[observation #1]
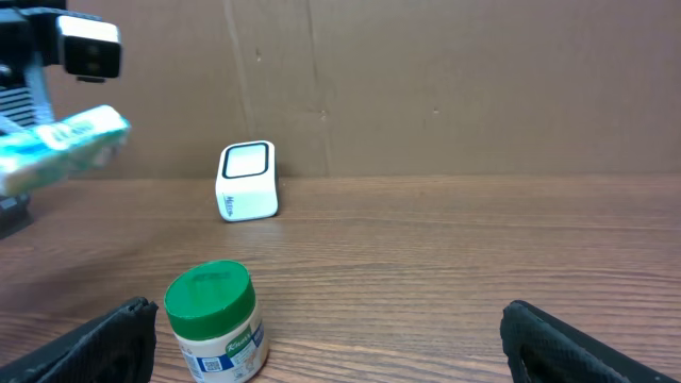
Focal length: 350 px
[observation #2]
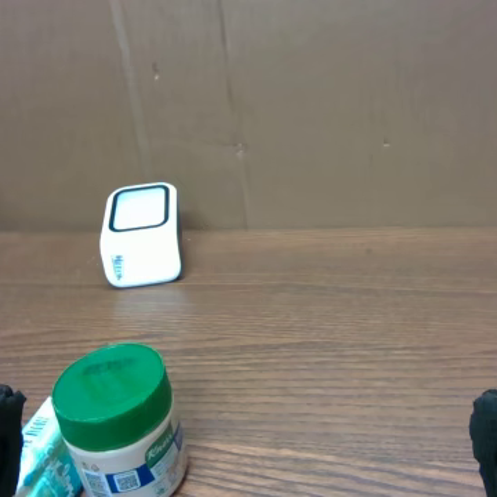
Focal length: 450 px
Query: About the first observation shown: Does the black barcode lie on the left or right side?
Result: Left.
